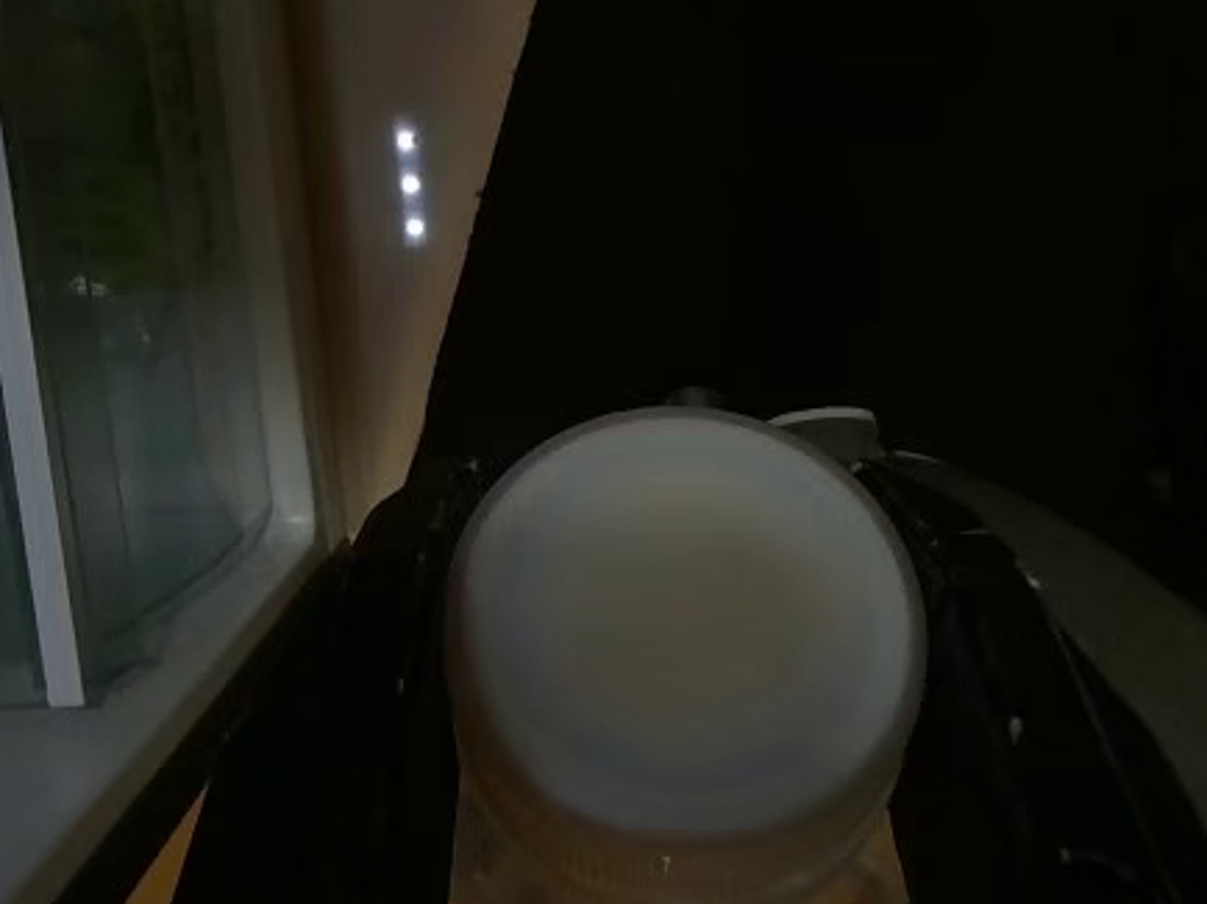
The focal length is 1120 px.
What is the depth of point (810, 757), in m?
0.076
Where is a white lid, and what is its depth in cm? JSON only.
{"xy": [685, 632], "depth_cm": 8.2}
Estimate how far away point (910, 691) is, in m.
0.077
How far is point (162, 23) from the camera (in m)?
0.462
